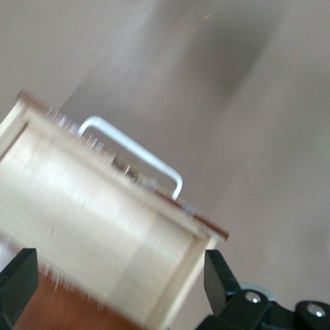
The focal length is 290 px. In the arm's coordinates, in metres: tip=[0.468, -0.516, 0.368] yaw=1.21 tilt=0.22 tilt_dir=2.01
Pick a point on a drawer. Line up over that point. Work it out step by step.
Drawer: pixel (85, 213)
Going straight down, the gripper lands at: (105, 212)
Offset right in the image ≈ -0.029 m
Offset up in the image ≈ 0.000 m
Image right, in the arm's axes = (cos(yaw), sin(yaw)) = (cos(1.21), sin(1.21)) = (0.353, 0.936)
Image up, in the arm's axes = (-sin(yaw), cos(yaw)) = (-0.936, 0.353)
Move = offset right × image right + offset up × image up = -0.029 × (0.353, 0.936) + 0.000 × (-0.936, 0.353) = (-0.010, -0.027) m
Target = tip + move = (0.468, -0.516) + (-0.010, -0.027) = (0.458, -0.543) m
Length of the move = √((-0.010)² + (-0.027)²) = 0.029 m
Already lined up (within 0.02 m)? 0.029 ≥ 0.02, so no
